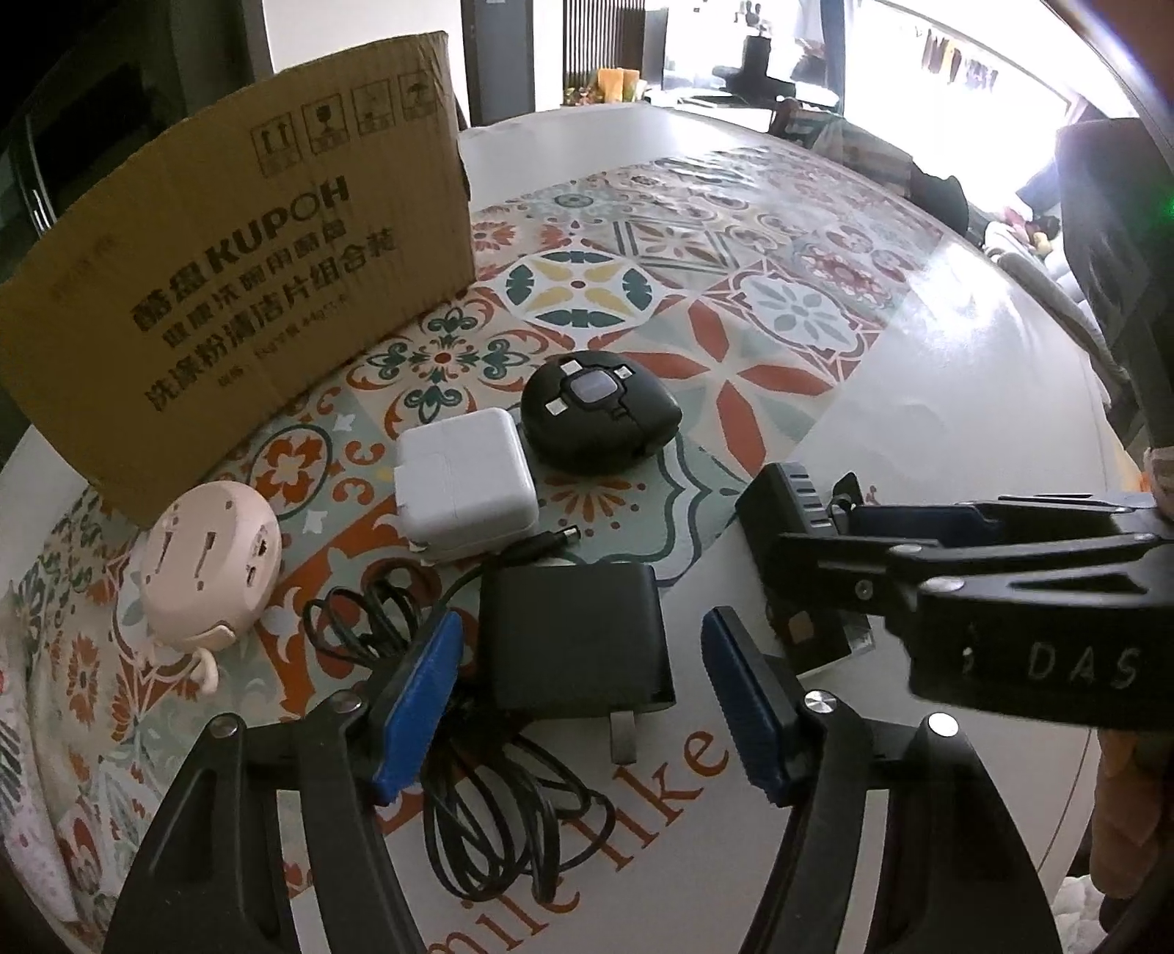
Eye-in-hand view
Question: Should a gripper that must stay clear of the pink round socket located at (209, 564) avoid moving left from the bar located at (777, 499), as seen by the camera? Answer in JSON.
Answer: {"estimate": "yes"}

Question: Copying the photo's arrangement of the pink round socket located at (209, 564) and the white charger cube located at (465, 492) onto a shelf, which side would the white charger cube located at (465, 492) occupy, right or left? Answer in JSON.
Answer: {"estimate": "right"}

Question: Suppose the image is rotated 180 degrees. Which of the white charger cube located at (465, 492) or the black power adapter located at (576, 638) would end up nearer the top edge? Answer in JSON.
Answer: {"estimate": "the black power adapter"}

